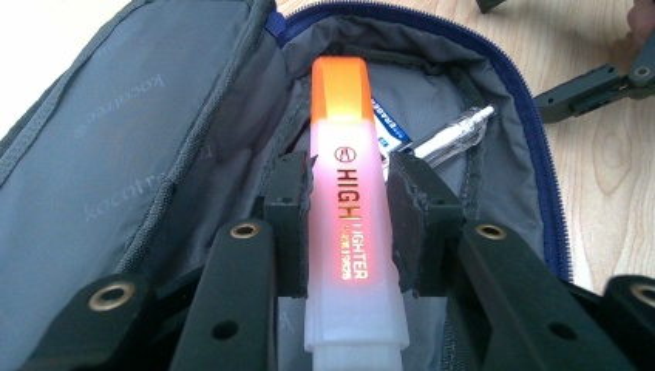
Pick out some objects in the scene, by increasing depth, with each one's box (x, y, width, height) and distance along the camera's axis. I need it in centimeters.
silver pen: [399, 105, 97, 63], 15.8 cm
blue white eraser: [371, 97, 40, 82], 16.2 cm

